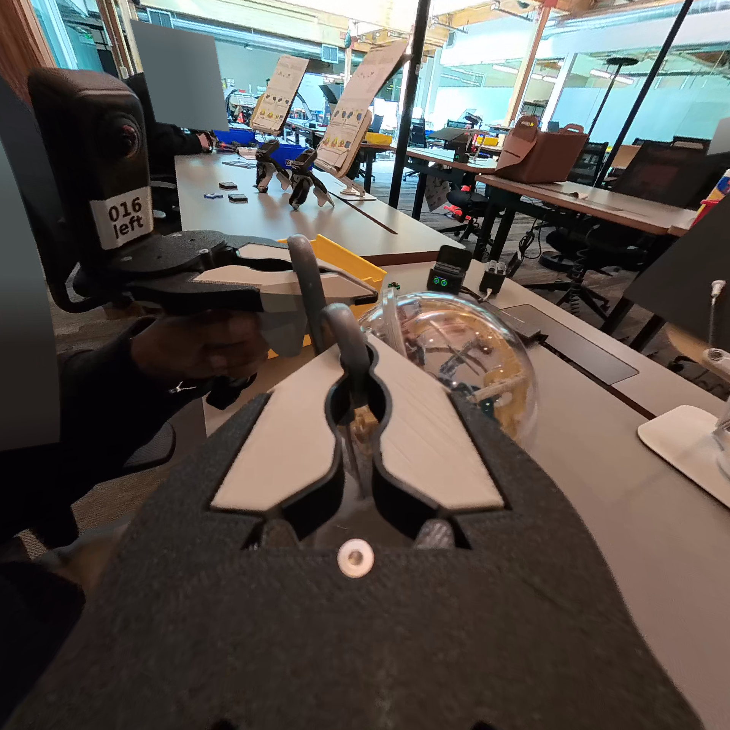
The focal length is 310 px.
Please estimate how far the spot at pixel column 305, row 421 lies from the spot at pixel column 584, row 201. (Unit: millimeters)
2183 millimeters

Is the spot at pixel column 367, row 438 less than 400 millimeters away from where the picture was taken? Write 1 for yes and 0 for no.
1

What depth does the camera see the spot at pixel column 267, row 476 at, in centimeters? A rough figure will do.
7 centimeters

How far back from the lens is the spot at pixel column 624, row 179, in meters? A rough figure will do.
2.04 meters

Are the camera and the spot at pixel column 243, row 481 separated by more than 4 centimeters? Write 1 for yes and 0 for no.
1

